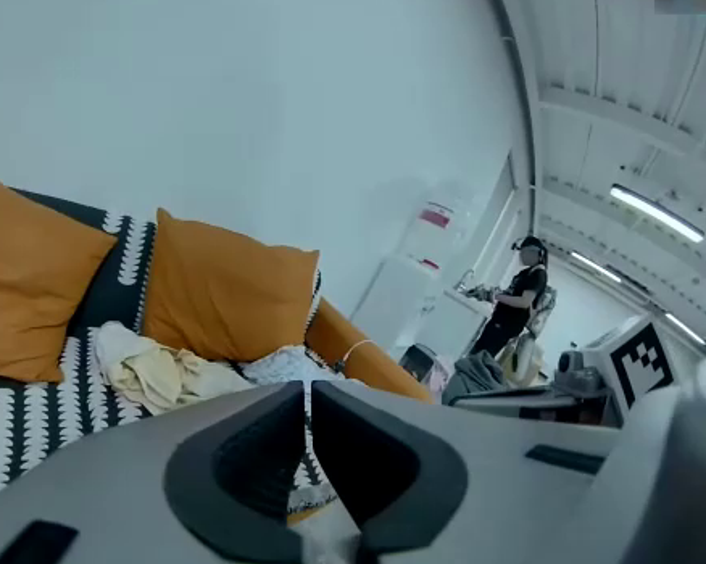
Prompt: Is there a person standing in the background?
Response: Yes, on the right.

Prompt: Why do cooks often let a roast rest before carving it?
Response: Resting helps the meat hold on to its juices when it is cut.

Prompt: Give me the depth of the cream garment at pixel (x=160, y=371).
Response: 365 millimeters

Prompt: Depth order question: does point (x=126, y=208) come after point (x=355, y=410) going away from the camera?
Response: yep

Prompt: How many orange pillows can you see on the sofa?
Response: There are two orange pillows.

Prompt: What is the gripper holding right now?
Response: It doesn't seem to be holding anything.

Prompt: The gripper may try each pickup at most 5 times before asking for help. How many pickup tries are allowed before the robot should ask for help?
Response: 5 tries

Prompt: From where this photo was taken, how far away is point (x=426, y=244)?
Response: 1248 millimeters

